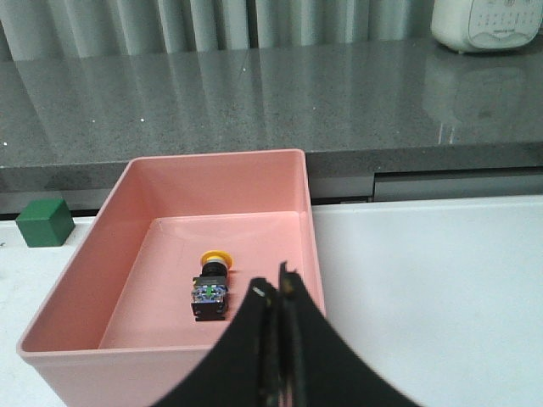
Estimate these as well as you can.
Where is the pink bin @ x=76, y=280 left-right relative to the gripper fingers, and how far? left: 19.1 centimeters
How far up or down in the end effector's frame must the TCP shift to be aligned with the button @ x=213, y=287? down: 18.6 centimeters
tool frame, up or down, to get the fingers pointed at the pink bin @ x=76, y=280 down
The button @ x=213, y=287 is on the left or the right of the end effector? left
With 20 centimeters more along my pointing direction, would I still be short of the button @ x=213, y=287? yes
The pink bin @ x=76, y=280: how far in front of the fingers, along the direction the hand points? 25.3 centimeters
